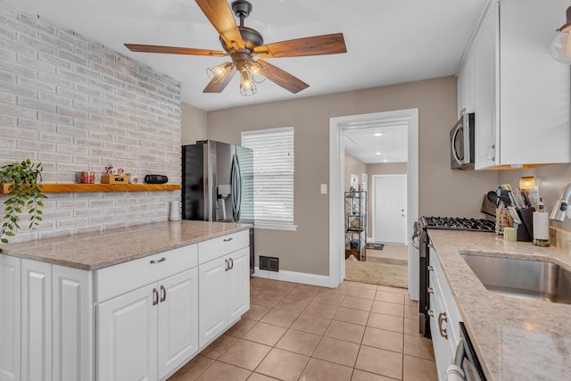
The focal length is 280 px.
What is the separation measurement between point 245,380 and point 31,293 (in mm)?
1326

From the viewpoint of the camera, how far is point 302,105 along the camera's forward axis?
11.7 ft

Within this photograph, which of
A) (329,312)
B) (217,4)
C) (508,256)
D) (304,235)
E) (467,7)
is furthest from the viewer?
(304,235)

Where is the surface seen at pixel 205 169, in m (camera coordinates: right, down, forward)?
(-0.87, -0.22, 3.05)

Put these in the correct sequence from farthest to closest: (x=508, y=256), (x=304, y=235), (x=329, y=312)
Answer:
(x=304, y=235)
(x=329, y=312)
(x=508, y=256)

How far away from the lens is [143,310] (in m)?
1.56

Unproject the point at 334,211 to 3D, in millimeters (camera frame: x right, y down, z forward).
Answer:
(592, 261, 3406)

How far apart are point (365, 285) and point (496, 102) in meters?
2.55

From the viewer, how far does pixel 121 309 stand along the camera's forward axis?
1.45 m

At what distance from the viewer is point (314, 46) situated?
1.59 meters

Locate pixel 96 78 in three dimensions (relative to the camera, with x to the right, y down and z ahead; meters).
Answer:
(-1.52, -0.90, 2.25)

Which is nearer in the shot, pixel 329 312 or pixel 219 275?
pixel 219 275

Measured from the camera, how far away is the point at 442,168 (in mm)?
2922

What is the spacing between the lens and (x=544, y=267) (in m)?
1.44

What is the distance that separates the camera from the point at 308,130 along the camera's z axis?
3.53 meters

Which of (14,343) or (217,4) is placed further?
(14,343)

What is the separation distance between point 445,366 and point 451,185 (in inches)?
80.5

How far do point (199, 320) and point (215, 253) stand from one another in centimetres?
47

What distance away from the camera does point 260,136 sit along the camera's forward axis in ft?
12.6

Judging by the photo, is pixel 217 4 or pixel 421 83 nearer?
pixel 217 4

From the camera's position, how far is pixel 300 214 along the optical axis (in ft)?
11.8

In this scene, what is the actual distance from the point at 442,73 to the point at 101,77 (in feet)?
10.3

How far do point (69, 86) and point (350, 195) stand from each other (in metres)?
5.19
